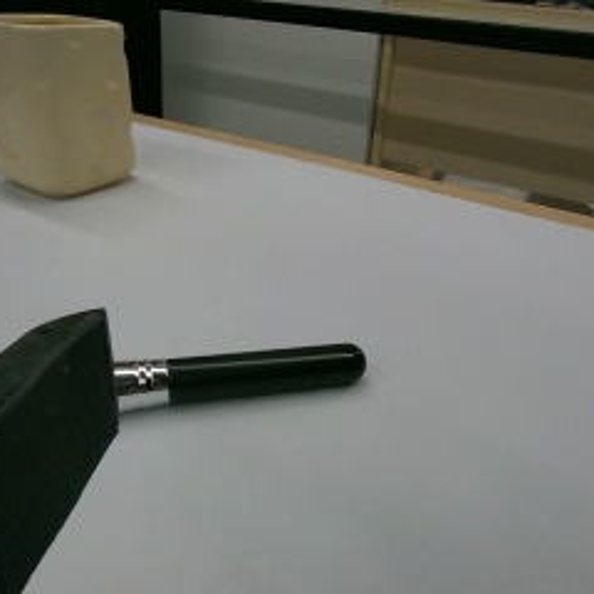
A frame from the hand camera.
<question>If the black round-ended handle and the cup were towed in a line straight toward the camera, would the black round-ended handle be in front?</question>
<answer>Yes.</answer>
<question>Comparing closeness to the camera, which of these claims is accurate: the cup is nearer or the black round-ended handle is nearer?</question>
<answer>The black round-ended handle is nearer.</answer>
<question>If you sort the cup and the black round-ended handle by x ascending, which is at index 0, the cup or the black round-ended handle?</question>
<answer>The cup.</answer>
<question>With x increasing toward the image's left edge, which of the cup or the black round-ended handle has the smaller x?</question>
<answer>The black round-ended handle.</answer>
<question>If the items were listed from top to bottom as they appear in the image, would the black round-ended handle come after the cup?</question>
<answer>Yes.</answer>
